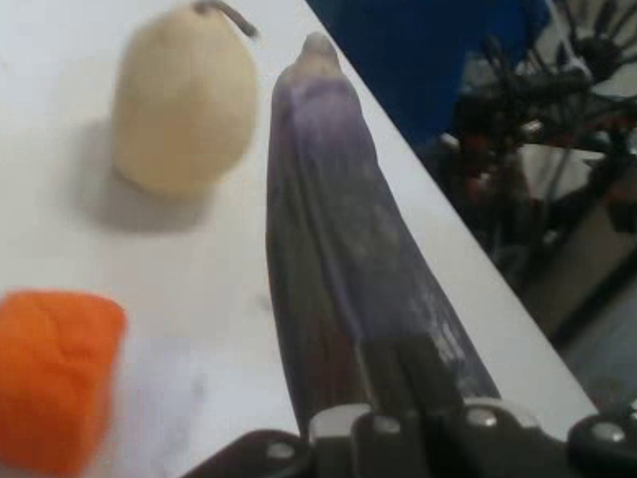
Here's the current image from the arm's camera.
How long is the cream pear-like fruit located at [184, 102] physically in cm?
=> about 9 centimeters
which is nearer, the orange fruit located at [40, 380] or the cream pear-like fruit located at [184, 102]
=> the orange fruit
Determine whether the cream pear-like fruit located at [184, 102] is wider than 4 centimeters.
=> yes
